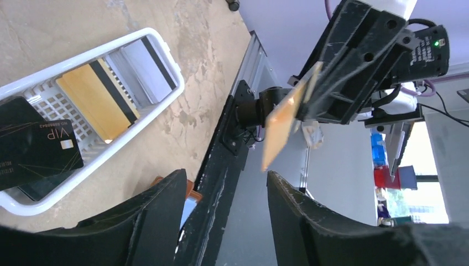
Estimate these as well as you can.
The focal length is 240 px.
Which sideways direction should the gripper take to stay clear of the black card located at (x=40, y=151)? -> right
so is the white tray located at (x=33, y=85) within 37 centimetres of the fingertips in a straight line or what? -> yes
quick one: in the image, would the white tray located at (x=33, y=85) go down or up to get to the black card? -> down
